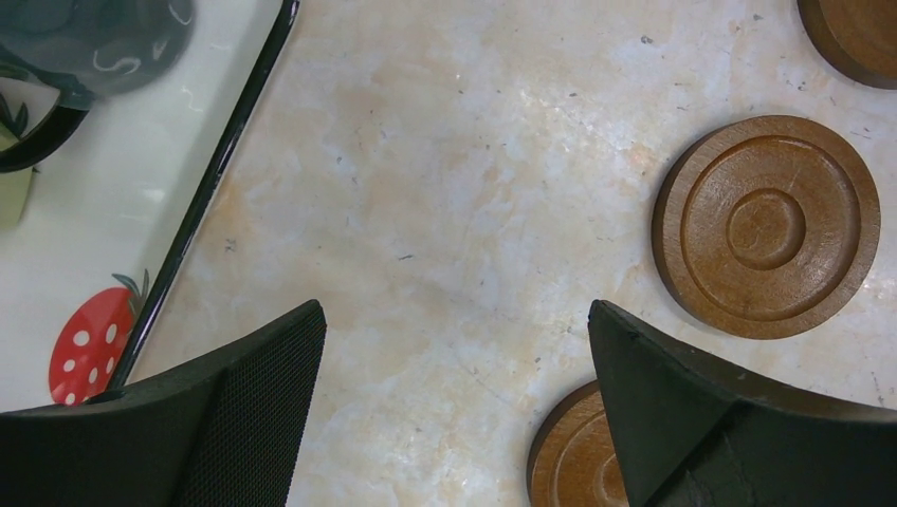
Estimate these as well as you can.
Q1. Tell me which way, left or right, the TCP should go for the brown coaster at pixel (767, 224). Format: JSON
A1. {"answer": "right"}

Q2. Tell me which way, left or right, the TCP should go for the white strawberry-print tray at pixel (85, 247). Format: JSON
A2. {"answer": "left"}

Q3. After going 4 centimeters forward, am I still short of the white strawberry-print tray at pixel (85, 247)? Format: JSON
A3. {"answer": true}

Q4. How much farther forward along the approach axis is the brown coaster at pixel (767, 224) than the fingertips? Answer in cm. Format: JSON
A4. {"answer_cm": 7.5}

